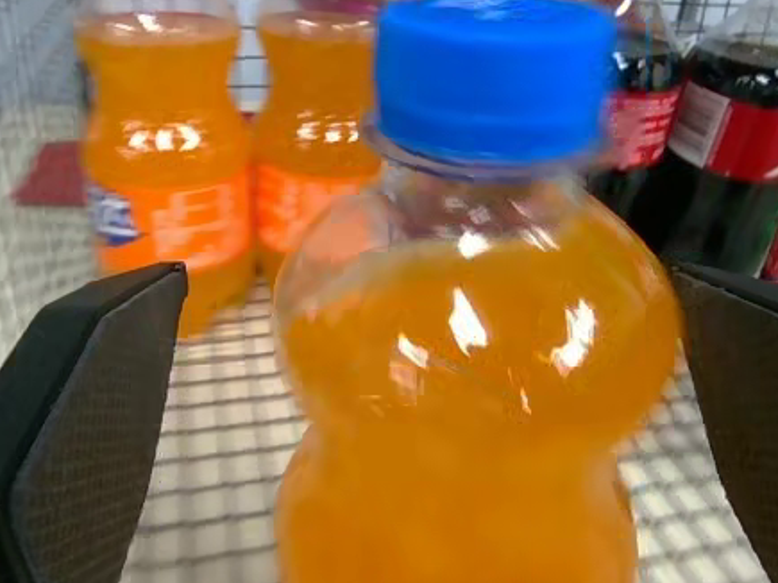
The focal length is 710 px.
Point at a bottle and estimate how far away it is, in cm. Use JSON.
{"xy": [480, 326], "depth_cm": 8.6}
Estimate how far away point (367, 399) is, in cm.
9.1
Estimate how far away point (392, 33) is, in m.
0.082
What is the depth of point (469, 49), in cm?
7.5
